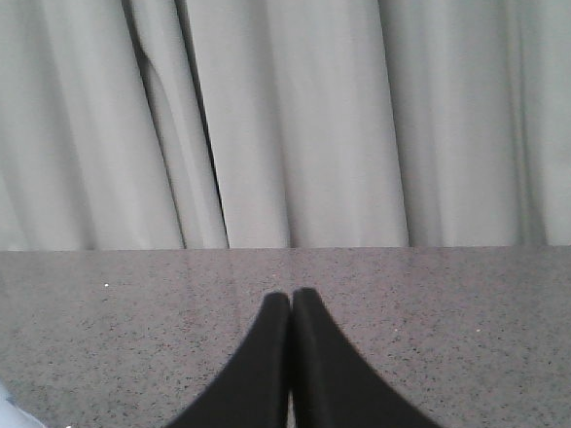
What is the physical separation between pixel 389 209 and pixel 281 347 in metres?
0.557

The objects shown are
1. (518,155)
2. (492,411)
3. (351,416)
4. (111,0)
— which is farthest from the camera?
(111,0)

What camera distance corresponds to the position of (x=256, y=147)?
25.81 inches

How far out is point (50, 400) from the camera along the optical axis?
42.7 cm

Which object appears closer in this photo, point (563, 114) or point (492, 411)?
point (492, 411)

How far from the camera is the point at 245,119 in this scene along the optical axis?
2.119ft

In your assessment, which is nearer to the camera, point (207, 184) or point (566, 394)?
point (566, 394)

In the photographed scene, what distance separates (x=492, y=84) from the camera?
0.555 m

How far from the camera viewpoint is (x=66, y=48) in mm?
696

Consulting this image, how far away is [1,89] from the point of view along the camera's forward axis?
2.392 feet

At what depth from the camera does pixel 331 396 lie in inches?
2.83

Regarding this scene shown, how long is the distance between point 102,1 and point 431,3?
43.3 cm

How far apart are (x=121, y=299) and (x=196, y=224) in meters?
0.170

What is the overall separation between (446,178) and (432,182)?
0.067 feet

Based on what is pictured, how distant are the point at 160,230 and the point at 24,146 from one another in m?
0.251

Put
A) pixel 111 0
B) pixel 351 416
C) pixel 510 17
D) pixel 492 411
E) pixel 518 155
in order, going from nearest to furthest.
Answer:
pixel 351 416
pixel 492 411
pixel 510 17
pixel 518 155
pixel 111 0

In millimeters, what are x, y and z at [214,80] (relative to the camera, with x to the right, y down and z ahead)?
(-96, -180, 638)

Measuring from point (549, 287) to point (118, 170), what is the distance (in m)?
0.594

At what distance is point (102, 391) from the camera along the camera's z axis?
430 mm

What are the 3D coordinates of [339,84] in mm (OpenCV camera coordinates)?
(69, -164, 598)

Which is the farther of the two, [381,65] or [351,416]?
[381,65]

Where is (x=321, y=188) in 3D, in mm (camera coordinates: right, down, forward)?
(51, -36, 666)

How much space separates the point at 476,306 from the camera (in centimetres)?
48.1
